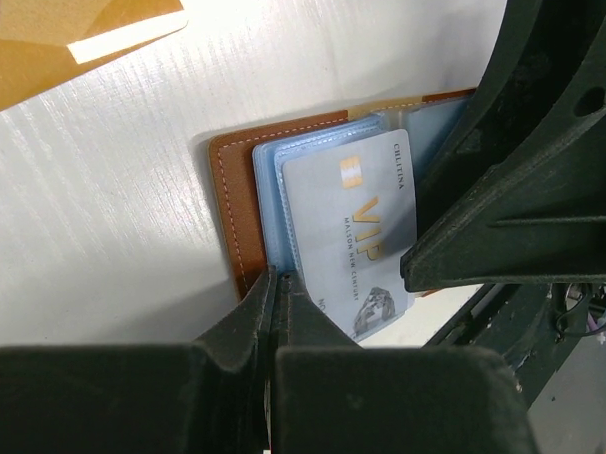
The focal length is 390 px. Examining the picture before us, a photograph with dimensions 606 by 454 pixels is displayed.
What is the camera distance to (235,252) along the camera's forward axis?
0.461 ft

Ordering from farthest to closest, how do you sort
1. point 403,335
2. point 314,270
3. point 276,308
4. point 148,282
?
1. point 403,335
2. point 314,270
3. point 148,282
4. point 276,308

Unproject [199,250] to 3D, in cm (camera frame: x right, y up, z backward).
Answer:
(-3.6, -0.8, -13.4)

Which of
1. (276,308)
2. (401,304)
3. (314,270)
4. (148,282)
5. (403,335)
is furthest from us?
(403,335)

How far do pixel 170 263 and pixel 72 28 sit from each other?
72 mm

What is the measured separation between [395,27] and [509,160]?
83mm

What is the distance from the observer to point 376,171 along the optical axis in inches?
5.88

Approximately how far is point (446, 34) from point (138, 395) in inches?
8.40

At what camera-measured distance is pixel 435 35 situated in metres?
0.19

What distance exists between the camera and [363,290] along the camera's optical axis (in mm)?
163

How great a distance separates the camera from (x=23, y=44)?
0.321 feet

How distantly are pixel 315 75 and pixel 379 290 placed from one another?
0.09 metres

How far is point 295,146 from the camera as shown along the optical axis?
0.14m

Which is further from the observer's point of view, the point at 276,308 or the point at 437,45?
the point at 437,45

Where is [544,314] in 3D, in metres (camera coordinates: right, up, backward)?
(0.202, -0.073, -0.324)

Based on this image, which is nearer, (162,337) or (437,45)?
(162,337)

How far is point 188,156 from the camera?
127 mm

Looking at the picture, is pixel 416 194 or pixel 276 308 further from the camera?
pixel 416 194

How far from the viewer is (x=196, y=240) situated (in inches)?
5.24

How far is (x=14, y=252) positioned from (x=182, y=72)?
70 millimetres

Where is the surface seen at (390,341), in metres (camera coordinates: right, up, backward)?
(0.046, -0.061, -0.206)

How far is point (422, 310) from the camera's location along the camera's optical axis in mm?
220

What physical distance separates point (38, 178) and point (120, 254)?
30mm
